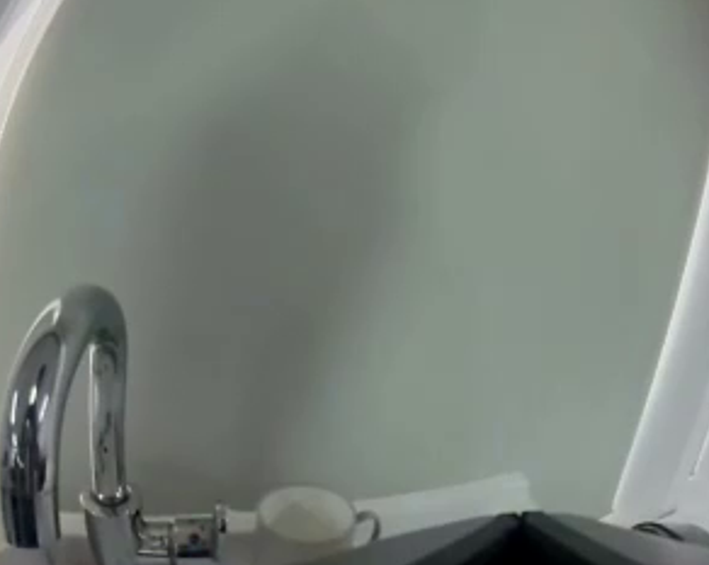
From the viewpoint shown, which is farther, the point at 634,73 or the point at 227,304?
the point at 634,73

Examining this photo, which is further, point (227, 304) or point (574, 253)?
point (574, 253)

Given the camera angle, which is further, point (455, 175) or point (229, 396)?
point (455, 175)

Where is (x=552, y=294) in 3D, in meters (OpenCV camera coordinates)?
(0.393, 0.016, 0.669)

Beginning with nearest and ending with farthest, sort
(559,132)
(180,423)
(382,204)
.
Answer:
1. (180,423)
2. (382,204)
3. (559,132)

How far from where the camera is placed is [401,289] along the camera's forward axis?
54.9 cm

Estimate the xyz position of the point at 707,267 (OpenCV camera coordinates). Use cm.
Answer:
(112.5, -9.8, 83.3)

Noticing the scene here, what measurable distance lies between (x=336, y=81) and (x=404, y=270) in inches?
10.75

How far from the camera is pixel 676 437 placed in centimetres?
78.3

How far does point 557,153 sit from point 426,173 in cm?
30.3

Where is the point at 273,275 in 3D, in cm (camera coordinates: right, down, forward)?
(-10.0, -1.0, 48.1)

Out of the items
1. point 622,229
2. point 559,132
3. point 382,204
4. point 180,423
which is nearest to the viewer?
point 180,423

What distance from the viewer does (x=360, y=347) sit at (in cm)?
53.4

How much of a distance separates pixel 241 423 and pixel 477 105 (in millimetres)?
578

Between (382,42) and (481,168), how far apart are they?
24.3 cm

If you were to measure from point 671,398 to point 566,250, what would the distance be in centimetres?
74.4

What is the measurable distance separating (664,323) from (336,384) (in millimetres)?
1057

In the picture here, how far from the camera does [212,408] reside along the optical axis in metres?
0.463

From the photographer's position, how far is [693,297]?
85.9 centimetres

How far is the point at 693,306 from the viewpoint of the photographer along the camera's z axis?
851 millimetres

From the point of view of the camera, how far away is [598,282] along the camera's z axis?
722 mm

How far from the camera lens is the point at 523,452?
69.3 cm

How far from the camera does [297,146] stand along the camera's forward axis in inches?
18.67
